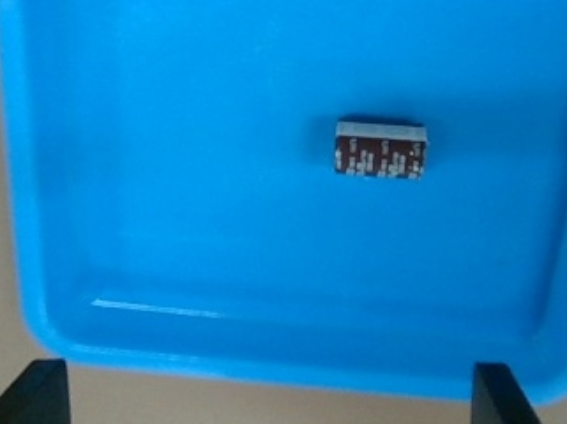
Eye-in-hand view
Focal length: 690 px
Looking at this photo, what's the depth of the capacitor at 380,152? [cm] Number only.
34.8
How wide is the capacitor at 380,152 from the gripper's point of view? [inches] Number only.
1.1
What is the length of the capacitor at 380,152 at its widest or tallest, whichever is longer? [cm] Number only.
4.7
